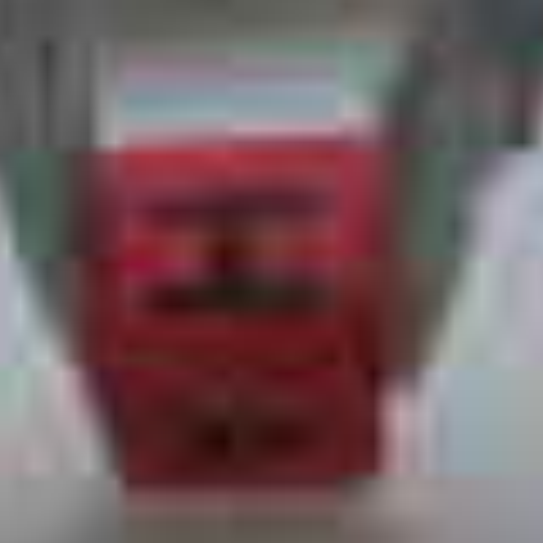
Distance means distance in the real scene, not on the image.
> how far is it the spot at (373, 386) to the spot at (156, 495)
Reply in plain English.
About 51 millimeters.
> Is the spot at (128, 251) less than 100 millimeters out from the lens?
No.
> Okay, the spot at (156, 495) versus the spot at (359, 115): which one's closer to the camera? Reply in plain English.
The spot at (156, 495) is nearer.
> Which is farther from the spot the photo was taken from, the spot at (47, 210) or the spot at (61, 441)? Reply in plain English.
Farther: the spot at (61, 441)
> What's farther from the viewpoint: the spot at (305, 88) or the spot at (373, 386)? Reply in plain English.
The more distant is the spot at (305, 88).
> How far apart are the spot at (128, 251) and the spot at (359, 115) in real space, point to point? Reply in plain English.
I get 105 millimeters.
